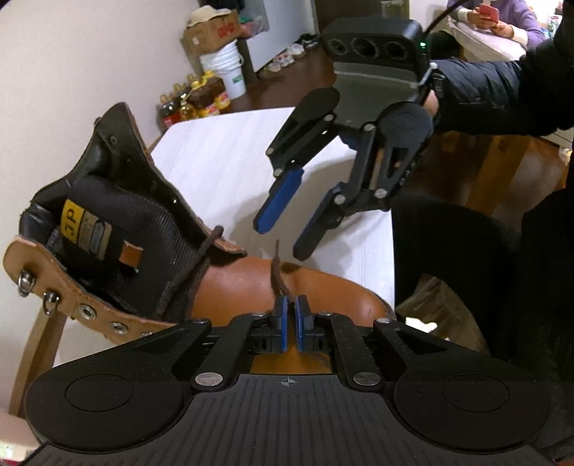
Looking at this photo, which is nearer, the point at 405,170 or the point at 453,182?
the point at 405,170

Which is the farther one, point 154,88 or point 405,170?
point 154,88

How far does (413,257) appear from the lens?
48.5cm

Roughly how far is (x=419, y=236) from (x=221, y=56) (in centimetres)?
183.2

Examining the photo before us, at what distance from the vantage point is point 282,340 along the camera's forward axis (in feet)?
0.342

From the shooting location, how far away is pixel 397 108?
0.583 feet

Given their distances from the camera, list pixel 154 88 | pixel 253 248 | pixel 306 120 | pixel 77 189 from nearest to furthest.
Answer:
pixel 77 189, pixel 306 120, pixel 253 248, pixel 154 88

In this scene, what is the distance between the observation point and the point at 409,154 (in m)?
0.163

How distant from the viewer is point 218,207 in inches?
12.89

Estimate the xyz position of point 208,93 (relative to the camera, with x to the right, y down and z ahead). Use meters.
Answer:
(-0.513, -0.928, 1.526)

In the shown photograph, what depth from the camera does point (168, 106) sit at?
1.449m

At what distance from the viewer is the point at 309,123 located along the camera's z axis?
21.8 cm

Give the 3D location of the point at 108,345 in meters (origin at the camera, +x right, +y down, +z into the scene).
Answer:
(-0.201, 0.122, 0.235)

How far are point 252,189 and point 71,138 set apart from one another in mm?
1353

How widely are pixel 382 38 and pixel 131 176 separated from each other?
0.664ft

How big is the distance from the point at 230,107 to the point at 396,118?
1892 mm

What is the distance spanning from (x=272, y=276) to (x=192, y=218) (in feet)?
0.217

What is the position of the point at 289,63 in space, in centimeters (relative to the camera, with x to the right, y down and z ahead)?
(1.4, -160.4, 214.8)

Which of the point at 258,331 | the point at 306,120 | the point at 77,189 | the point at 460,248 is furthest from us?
the point at 460,248

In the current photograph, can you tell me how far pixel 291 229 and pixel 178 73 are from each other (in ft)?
6.082

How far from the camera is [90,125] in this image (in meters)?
1.088

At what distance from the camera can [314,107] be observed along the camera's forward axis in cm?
21.9

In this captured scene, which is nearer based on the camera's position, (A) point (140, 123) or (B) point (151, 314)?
(B) point (151, 314)
